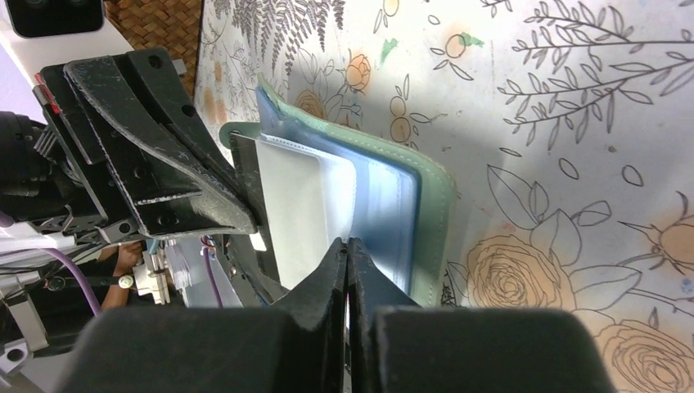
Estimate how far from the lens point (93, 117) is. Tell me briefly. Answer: The camera sees point (93, 117) at a depth of 18.2 centimeters.
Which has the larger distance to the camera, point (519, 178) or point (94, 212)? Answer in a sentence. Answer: Out of point (519, 178) and point (94, 212), the one further from the camera is point (94, 212).
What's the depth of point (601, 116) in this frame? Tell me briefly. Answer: From the lens, point (601, 116) is about 9.4 centimeters away.
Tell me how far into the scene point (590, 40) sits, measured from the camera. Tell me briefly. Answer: The photo places point (590, 40) at a depth of 9.2 centimeters.
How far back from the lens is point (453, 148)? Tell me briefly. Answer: The distance from the camera to point (453, 148) is 13.5 centimeters.
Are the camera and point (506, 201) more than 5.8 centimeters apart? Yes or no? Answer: yes
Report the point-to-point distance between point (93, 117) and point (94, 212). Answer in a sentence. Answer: A straight line from point (93, 117) to point (94, 212) would be 14.6 centimeters long.
